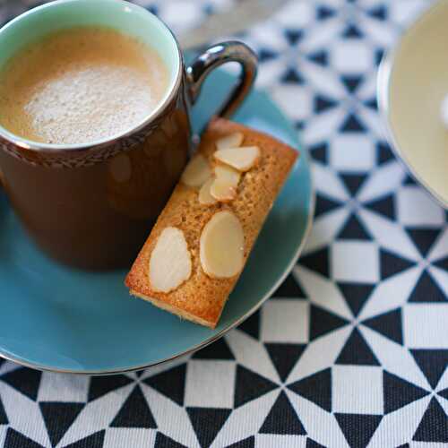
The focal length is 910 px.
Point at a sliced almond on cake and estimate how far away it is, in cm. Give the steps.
Pixel: (222, 245)
Edges: (220, 278), (224, 211)
Size in the image = sqrt((224 - 220)**2 + (278 - 211)**2) = 67 px
Real size ~ 2.4 cm
Distance from the camera = focal length * real size / size in the image = 910 * 2.4 / 67 = 32.6 cm
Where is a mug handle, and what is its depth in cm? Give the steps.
Pixel: (217, 61)
Edges: (190, 96), (254, 53)
Size in the image = sqrt((254 - 190)**2 + (96 - 53)**2) = 77 px
Real size ~ 2.9 cm
Distance from the camera = focal length * real size / size in the image = 910 * 2.9 / 77 = 34.3 cm
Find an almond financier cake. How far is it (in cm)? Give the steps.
Pixel: (211, 222)
Edges: (165, 308), (260, 133)
Size in the image = sqrt((260 - 165)**2 + (308 - 133)**2) = 199 px
Real size ~ 7.1 cm
Distance from the camera = focal length * real size / size in the image = 910 * 7.1 / 199 = 32.5 cm
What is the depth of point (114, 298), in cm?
34.5
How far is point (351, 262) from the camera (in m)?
0.369
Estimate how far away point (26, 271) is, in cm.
35.2
